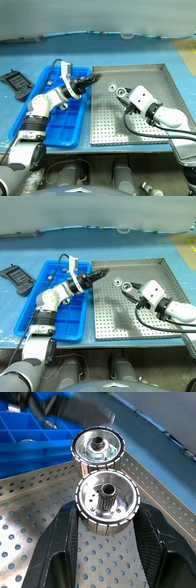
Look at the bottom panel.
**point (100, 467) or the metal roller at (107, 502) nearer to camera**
metal roller at (107, 502)

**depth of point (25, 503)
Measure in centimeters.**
20.8

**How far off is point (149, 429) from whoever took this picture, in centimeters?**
64.2

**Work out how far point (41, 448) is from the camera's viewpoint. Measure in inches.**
8.4

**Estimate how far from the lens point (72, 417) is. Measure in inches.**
5.6

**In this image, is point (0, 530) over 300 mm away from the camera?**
No.

